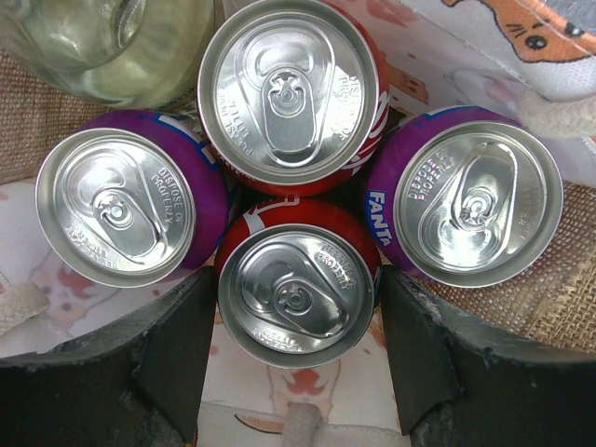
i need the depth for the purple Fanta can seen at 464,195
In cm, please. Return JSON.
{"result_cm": 11.5}
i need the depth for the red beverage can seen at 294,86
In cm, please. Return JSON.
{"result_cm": 10.7}
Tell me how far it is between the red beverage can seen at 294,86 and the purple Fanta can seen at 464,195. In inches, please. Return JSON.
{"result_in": 2.5}
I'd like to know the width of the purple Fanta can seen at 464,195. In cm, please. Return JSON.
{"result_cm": 6.2}
